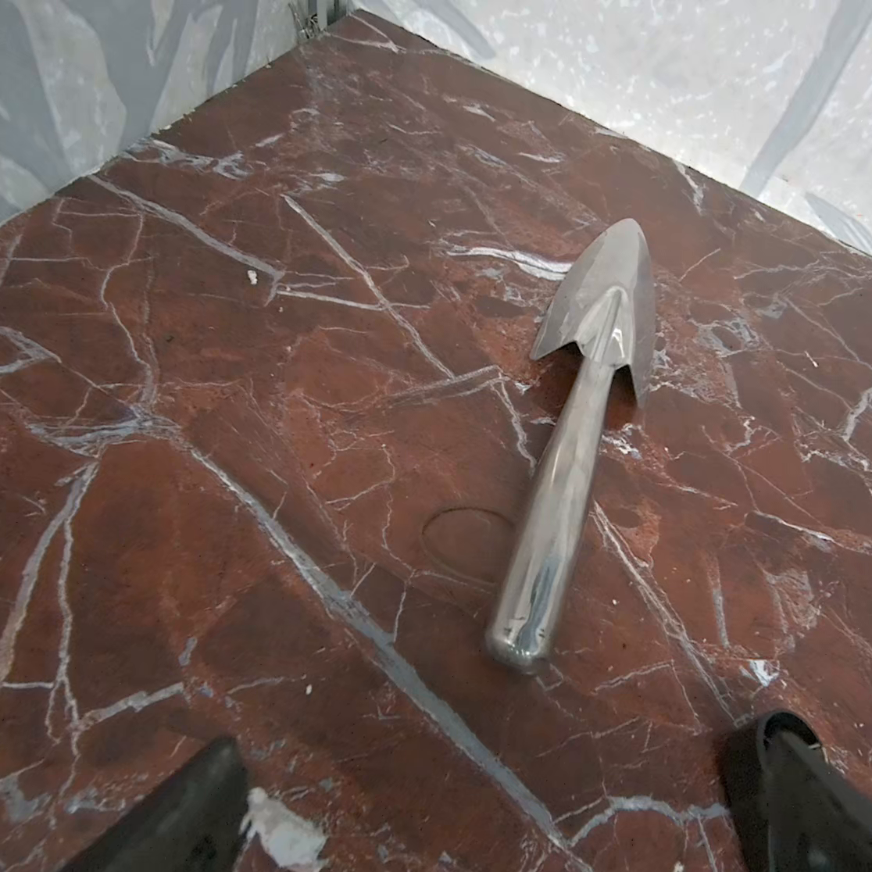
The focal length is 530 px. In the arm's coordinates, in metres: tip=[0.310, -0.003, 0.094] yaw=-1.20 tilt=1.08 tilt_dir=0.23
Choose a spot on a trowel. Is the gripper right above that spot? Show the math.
Trowel: pixel (597, 317)
Where the gripper would land: (430, 807)
Gap right in the picture ≈ 0.066 m
Gap up in the picture ≈ 0.192 m
Picture right, in the arm's axes = (cos(yaw), sin(yaw)) = (cos(-1.20), sin(-1.20)) = (0.362, -0.932)
Picture up, in the arm's axes = (-sin(yaw), cos(yaw)) = (0.932, 0.362)
Move = gap right · picture right + gap up · picture up = 0.066 · (0.362, -0.932) + 0.192 · (0.932, 0.362) = (0.203, 0.008) m
Target = tip + move = (0.310, -0.003) + (0.203, 0.008) = (0.513, 0.005) m
Length of the move = √(0.203² + 0.008²) = 0.203 m
Lined up (within 0.02 m)? 0.203 ≥ 0.02, so no
